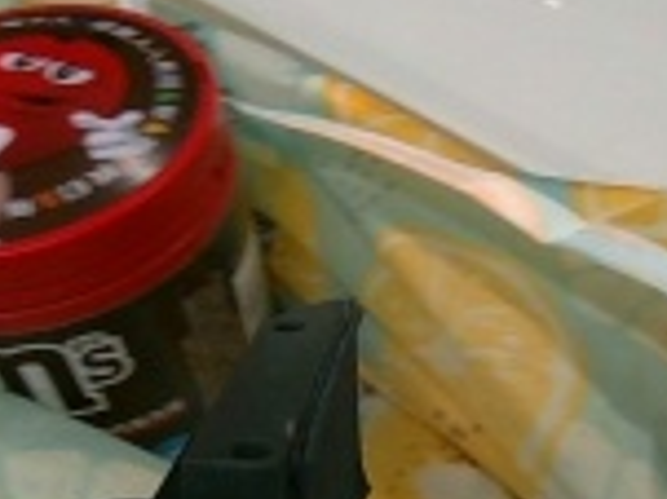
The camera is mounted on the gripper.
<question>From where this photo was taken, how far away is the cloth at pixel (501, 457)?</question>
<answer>around 0.162 meters</answer>
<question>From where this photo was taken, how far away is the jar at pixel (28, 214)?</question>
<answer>around 0.143 meters</answer>
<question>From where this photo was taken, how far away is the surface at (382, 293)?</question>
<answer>around 0.178 meters</answer>
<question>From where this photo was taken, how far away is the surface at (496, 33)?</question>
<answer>around 0.291 meters</answer>
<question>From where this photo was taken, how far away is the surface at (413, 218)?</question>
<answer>around 0.173 meters</answer>
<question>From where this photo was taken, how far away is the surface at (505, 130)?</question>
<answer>around 0.260 meters</answer>
